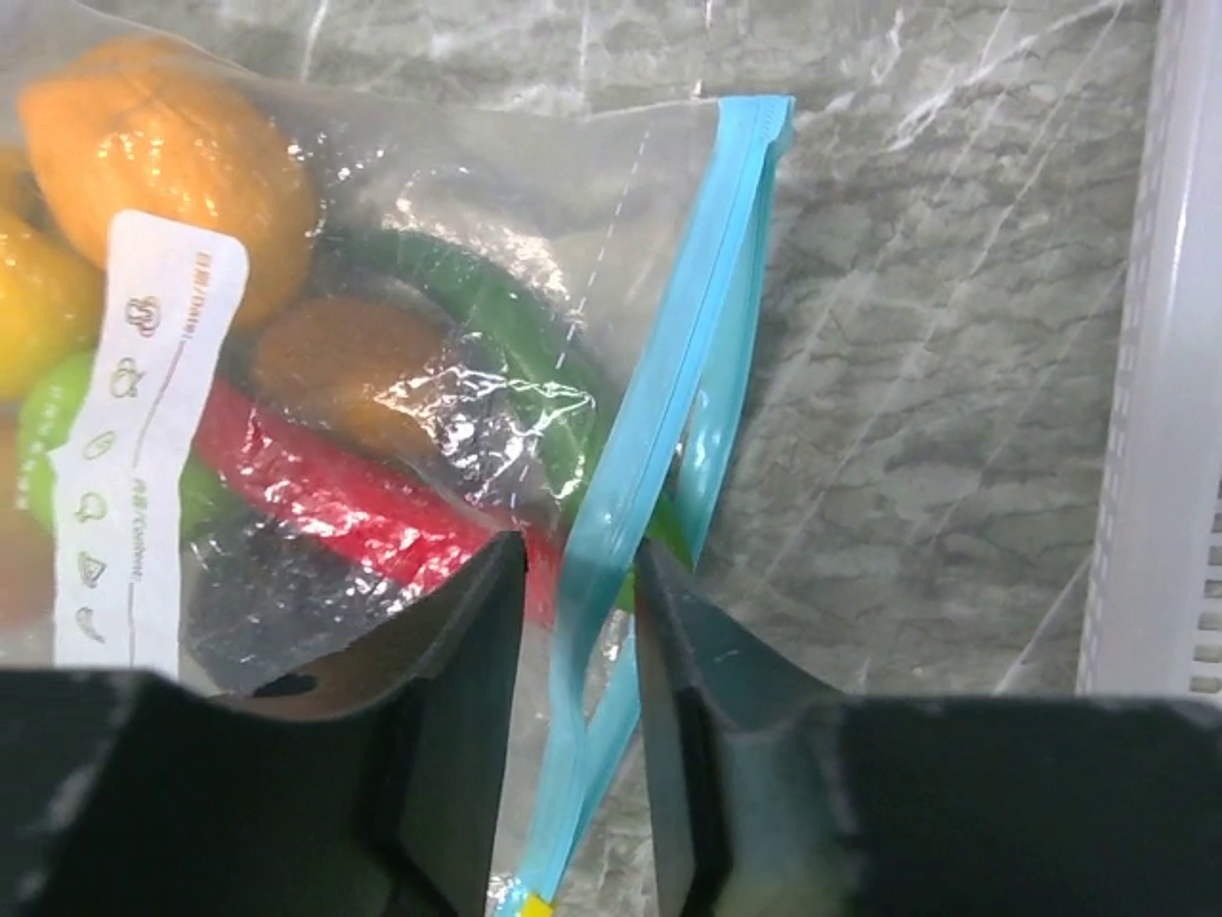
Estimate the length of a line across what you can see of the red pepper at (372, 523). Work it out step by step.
Actual size ~ 2.7 cm
Opposite edges: (355, 562), (397, 472)
Size in pixels = sqrt((397 - 355)**2 + (562 - 472)**2) = 99 px
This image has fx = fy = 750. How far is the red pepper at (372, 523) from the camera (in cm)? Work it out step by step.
Depth = focal length * actual size / size in pixels = 750 * 2.7 / 99 = 20.5 cm
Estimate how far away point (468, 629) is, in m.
0.094
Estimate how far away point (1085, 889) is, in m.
0.029
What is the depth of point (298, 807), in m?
0.050
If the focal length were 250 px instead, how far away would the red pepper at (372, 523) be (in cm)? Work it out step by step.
Depth = focal length * actual size / size in pixels = 250 * 2.7 / 99 = 6.8 cm
